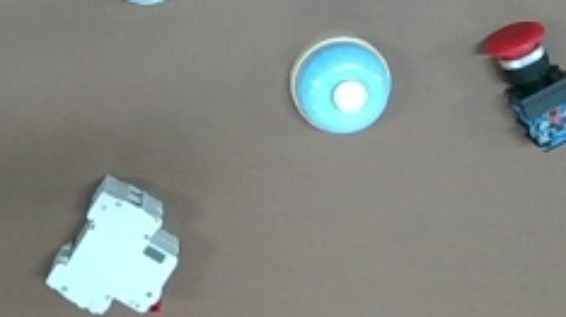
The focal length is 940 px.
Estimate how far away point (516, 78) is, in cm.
59.7
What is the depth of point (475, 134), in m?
0.624
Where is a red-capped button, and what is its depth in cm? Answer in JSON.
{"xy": [518, 39], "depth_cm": 58.7}
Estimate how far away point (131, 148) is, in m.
0.623
